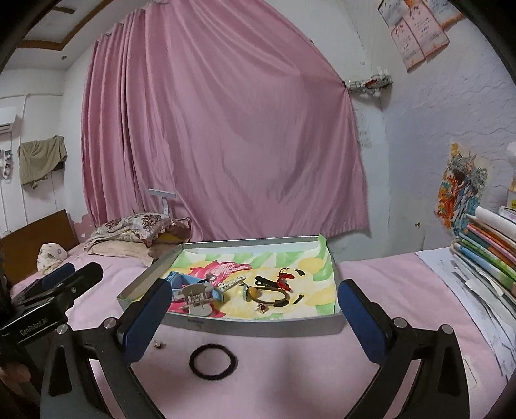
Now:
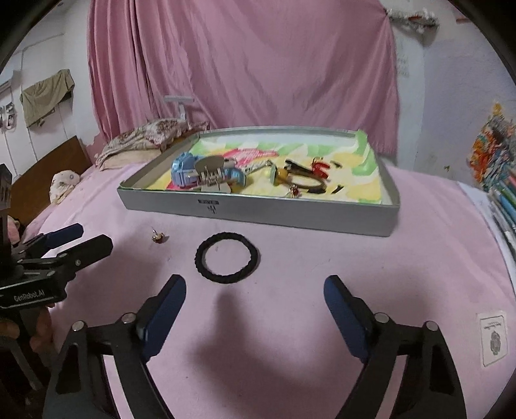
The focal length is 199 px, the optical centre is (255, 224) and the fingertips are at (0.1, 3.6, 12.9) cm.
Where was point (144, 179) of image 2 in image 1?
[138, 289]
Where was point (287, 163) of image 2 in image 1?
[257, 279]
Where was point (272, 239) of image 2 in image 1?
[246, 349]
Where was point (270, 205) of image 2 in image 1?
[242, 325]
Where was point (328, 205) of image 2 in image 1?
[286, 323]
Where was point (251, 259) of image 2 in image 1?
[231, 363]
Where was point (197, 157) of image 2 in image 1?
[182, 275]
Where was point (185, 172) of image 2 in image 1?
[174, 291]
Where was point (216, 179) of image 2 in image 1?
[199, 301]
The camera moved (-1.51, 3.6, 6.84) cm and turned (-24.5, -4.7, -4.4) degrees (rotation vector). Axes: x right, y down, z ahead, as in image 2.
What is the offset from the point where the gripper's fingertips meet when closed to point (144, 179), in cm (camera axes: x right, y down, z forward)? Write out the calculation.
Match in image 1: (138, 289)
Lens distortion: too large to triangulate
Depth ≈ 28.9 cm
Right of the camera ≈ -18.4 cm
Down from the camera ≈ -7.5 cm
From the fingertips = (right, down, depth) - fingertips = (-18.4, -7.5, 28.9) - (0.1, 3.6, 12.9) = (-18.5, -11.1, 16.0) cm
Between the fingers? no
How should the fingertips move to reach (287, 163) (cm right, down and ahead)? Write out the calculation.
Match in image 1: (257, 279)
Lens distortion: too large to triangulate
Depth ≈ 26.8 cm
Right of the camera ≈ 4.6 cm
Down from the camera ≈ -8.6 cm
From the fingertips = (right, down, depth) - fingertips = (4.6, -8.6, 26.8) - (0.1, 3.6, 12.9) = (4.5, -12.2, 13.9) cm
Between the fingers? no
